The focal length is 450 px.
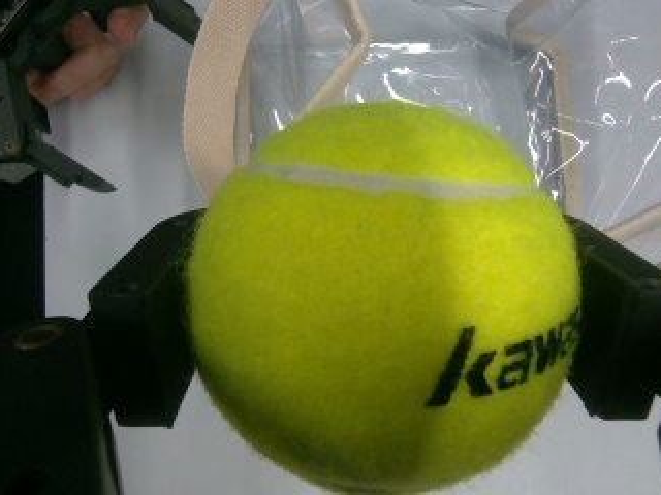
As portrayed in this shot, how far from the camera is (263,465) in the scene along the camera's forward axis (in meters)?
0.325

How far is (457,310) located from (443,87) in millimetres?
319

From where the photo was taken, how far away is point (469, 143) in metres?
0.074

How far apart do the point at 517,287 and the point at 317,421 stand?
3.5 centimetres

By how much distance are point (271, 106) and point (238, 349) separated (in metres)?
0.303

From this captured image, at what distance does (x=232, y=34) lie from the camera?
0.625 feet

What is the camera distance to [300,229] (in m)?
0.065

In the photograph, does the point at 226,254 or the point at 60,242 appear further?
the point at 60,242

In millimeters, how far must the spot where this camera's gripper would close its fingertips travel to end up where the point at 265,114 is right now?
261

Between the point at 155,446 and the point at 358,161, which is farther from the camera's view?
the point at 155,446

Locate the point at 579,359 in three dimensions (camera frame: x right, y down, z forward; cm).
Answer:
(4.8, 2.2, 8.7)

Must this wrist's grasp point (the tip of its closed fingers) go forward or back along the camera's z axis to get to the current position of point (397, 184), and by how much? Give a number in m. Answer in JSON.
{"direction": "back", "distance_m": 0.046}

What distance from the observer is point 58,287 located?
0.327m

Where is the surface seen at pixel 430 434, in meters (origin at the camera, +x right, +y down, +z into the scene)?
(0.014, 0.027, 0.064)

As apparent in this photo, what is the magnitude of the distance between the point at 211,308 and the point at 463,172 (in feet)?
0.147

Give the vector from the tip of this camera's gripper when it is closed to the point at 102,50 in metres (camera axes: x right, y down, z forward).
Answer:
(-0.153, -0.131, 0.169)

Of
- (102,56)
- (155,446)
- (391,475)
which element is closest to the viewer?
(391,475)

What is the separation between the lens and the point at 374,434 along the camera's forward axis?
0.064 meters

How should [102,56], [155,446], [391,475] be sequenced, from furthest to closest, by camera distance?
[155,446] > [102,56] > [391,475]

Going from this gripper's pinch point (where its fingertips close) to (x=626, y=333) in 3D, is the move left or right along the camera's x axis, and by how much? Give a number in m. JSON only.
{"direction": "right", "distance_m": 0.040}

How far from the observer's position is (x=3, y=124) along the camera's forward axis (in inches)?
8.75

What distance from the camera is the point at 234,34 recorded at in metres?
0.191

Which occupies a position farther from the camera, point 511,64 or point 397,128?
point 511,64

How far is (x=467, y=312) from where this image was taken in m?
0.062

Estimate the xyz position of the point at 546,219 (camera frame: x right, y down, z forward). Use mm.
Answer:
(35, -5, 73)

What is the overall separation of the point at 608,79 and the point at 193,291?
38.9cm
